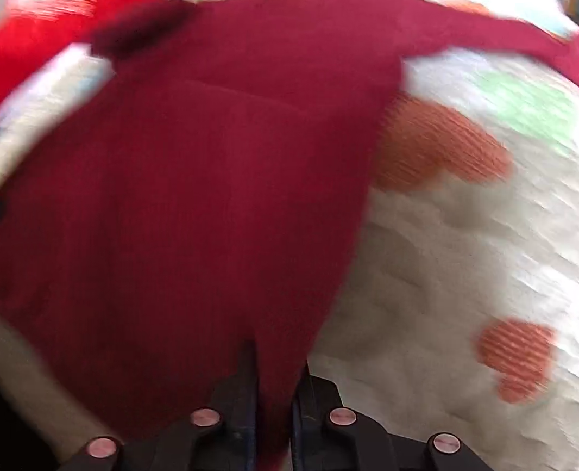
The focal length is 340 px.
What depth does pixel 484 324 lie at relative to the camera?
122mm

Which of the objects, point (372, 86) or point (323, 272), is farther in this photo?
point (372, 86)

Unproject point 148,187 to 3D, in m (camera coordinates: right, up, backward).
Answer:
(-0.080, 0.028, -0.178)

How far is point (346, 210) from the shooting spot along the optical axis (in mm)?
158

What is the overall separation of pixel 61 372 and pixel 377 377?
0.501 ft

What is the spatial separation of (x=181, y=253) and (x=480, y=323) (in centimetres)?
14.1

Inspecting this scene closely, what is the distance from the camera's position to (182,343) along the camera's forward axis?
0.443 feet

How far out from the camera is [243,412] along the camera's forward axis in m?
0.076

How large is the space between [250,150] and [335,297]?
9.4cm

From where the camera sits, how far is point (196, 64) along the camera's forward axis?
0.812 feet

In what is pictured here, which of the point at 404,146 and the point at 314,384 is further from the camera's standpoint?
the point at 404,146

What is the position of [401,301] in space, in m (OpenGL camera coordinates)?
(0.048, -0.027, -0.134)

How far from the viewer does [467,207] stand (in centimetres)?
15.2

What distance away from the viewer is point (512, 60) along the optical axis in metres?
0.245

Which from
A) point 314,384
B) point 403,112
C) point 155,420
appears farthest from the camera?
point 403,112

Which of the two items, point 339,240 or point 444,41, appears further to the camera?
point 444,41

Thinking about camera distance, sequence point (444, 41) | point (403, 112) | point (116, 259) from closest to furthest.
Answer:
point (116, 259) → point (403, 112) → point (444, 41)

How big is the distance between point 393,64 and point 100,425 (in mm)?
299

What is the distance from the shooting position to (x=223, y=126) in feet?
0.643

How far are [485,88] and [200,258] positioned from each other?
0.790 feet

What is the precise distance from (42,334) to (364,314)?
0.168 meters

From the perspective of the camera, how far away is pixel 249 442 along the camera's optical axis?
6.7cm

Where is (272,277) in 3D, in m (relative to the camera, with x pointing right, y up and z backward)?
(-0.007, -0.018, -0.141)
